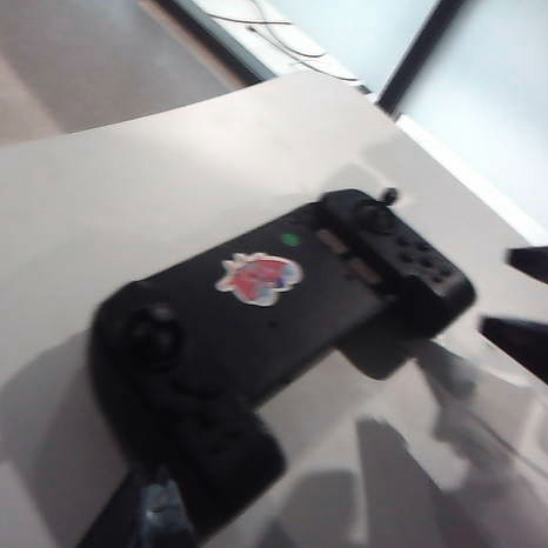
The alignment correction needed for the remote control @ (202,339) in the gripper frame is 10mm to the right and 66mm down.
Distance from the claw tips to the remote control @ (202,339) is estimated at 151mm.
